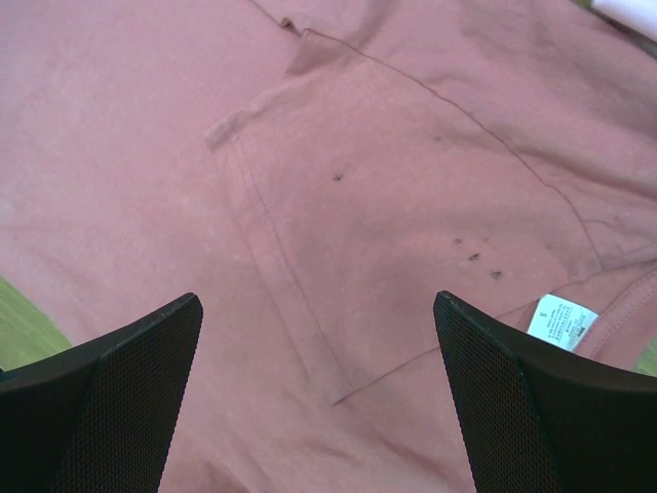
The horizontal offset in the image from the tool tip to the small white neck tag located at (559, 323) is 13.3 centimetres to the right.
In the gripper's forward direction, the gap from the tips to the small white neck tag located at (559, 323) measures 2.9 centimetres.
